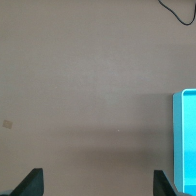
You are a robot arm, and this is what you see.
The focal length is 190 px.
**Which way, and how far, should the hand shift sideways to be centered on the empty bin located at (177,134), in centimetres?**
20.5 centimetres right

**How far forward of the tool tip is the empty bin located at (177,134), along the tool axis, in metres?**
0.375 metres

